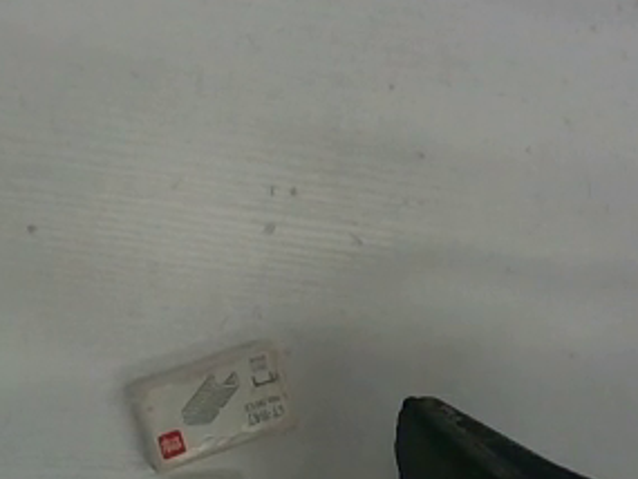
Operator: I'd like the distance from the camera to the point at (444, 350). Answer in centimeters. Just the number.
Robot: 34.2
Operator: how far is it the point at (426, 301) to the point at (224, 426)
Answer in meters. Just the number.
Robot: 0.094
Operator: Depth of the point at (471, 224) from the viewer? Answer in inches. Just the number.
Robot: 13.7
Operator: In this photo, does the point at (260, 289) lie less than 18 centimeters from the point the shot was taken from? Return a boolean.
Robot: False
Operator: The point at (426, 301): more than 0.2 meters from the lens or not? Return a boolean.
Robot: True
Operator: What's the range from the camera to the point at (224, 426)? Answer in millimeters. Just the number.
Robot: 294
